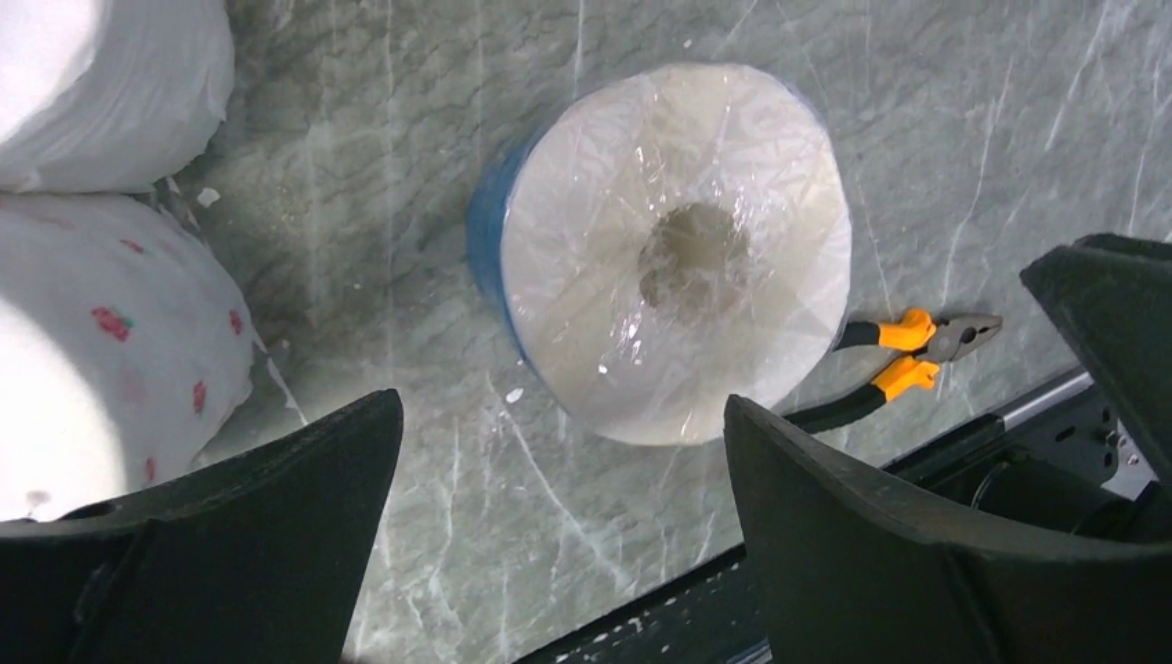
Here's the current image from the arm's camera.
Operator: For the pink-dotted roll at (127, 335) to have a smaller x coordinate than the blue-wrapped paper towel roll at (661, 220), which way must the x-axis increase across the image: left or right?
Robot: right
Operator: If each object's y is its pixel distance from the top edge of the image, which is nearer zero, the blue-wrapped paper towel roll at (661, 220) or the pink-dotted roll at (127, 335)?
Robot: the blue-wrapped paper towel roll
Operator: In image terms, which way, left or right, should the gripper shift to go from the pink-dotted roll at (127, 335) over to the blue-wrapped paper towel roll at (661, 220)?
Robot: right
